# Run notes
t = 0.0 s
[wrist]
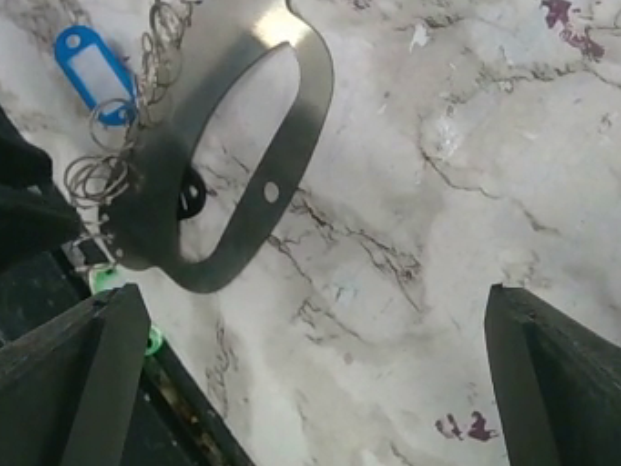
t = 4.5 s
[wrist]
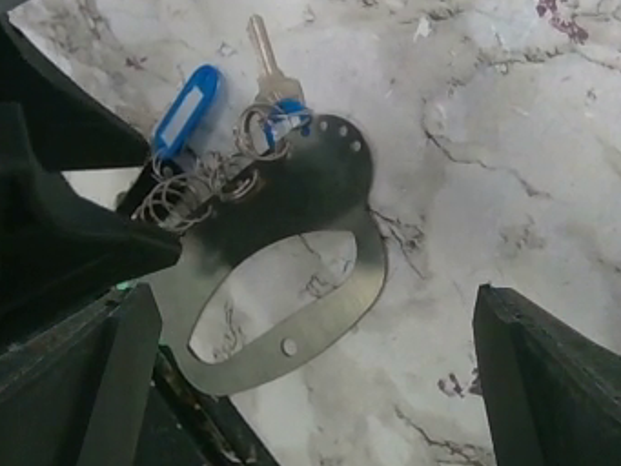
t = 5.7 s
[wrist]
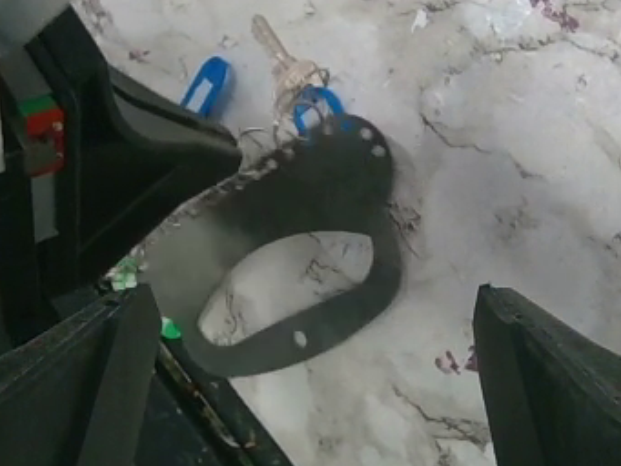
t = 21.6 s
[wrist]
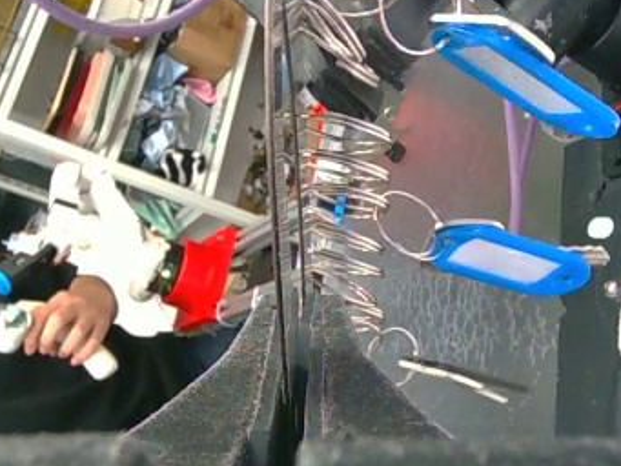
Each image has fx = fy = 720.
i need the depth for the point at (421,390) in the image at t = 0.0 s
About 250 millimeters

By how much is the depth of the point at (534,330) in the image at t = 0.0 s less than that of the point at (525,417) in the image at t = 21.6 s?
415 millimeters

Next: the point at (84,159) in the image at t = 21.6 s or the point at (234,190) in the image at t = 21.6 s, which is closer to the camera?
The point at (84,159) in the image at t = 21.6 s

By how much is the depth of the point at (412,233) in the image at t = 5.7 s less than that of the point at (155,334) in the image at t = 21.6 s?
870 millimeters

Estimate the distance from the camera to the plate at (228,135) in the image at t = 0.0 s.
About 291 millimeters

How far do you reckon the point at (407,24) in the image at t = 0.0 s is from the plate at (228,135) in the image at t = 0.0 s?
About 89 millimeters

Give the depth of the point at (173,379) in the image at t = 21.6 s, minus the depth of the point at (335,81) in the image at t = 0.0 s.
892 millimeters

